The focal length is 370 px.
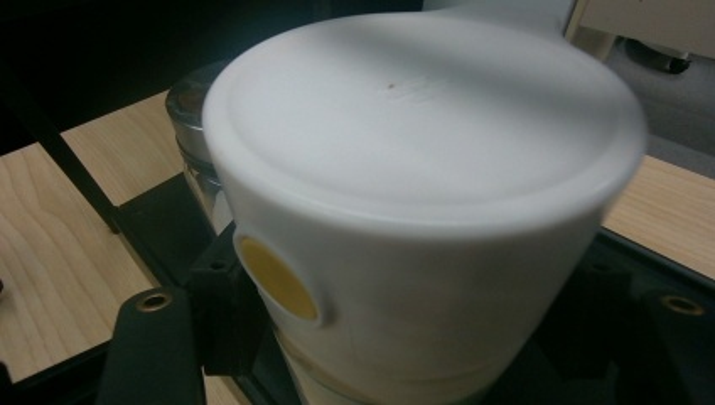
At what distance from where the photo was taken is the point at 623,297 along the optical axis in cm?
6.7

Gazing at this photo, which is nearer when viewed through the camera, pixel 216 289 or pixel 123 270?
pixel 216 289

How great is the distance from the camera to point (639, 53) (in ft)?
5.75

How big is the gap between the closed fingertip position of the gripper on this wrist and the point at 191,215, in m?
0.15

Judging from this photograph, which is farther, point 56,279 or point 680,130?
point 680,130

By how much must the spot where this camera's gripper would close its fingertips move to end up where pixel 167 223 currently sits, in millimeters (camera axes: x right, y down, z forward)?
(-122, 6, 106)

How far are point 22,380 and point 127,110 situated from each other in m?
0.23

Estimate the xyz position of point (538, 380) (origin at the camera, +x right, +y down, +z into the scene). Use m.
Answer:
(0.074, 0.072, 0.147)

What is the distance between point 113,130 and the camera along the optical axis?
0.30 m

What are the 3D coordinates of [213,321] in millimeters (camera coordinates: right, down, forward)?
(-28, 23, 71)

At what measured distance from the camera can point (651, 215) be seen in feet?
0.75

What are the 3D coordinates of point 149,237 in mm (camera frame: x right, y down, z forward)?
(-120, 20, 211)

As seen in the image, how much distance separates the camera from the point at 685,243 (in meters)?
0.21

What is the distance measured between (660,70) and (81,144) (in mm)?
2246

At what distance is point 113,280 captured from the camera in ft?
0.64

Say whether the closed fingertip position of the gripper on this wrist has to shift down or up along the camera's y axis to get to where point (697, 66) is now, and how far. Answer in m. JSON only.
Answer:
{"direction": "up", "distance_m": 0.652}

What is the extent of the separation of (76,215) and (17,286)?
0.168 ft

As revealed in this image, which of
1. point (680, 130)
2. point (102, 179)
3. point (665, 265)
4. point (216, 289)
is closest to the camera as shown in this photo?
point (216, 289)

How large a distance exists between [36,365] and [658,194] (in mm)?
361

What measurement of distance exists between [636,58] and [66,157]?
2301 mm

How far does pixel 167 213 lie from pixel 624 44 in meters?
2.30

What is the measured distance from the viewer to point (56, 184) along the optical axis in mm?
250

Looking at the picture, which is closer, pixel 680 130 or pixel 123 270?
pixel 123 270

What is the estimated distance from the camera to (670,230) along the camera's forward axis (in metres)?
0.22

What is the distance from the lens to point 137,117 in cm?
31.0

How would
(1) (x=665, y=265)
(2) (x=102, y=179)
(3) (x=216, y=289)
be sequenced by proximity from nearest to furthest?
(3) (x=216, y=289)
(1) (x=665, y=265)
(2) (x=102, y=179)

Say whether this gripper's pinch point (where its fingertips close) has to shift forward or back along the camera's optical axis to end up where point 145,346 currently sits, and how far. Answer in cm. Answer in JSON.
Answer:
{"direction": "back", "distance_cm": 5.9}
